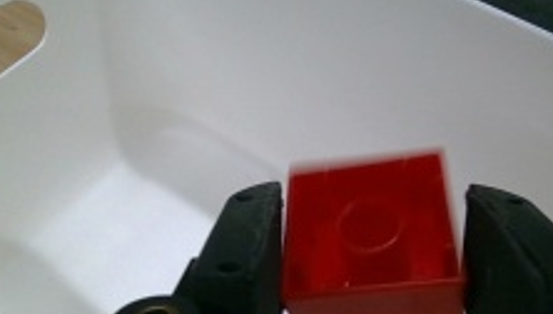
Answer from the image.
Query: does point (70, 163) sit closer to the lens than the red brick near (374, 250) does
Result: Nope.
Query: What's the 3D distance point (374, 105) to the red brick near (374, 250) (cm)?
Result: About 12.3 centimetres.
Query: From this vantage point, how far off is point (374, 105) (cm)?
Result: About 21.1 centimetres.
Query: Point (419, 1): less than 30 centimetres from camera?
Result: Yep.
